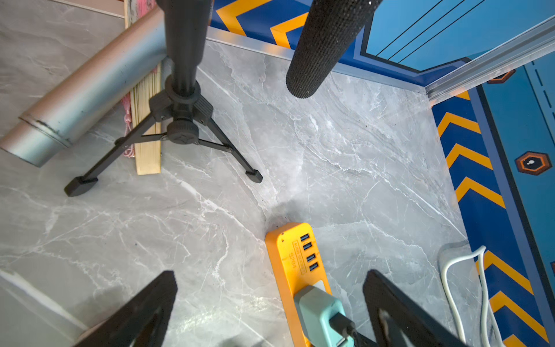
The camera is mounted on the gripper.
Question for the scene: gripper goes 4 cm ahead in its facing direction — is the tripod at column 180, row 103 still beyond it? yes
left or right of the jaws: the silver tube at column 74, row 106 left
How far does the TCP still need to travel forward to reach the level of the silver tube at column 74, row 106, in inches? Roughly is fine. 4 in
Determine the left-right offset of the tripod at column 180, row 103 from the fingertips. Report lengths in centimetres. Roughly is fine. 6 cm to the left
